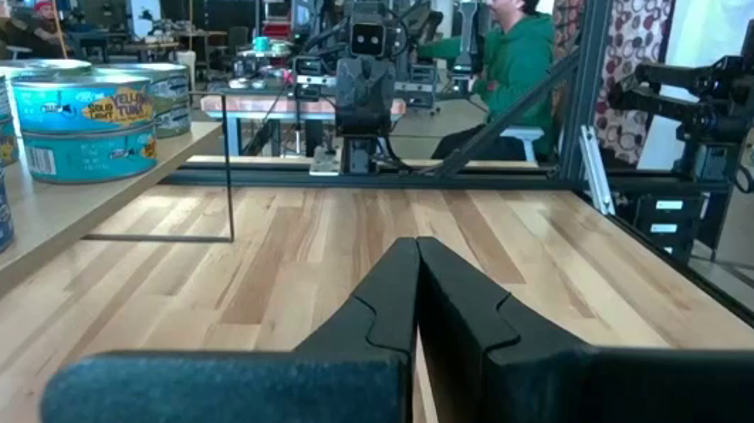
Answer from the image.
Operator: Looking at the tuna tin @ (77, 104), how wide is it?
Robot: 0.04m.
Operator: Please report the distance between the lens and the tuna tin @ (77, 104).
Robot: 0.30m.
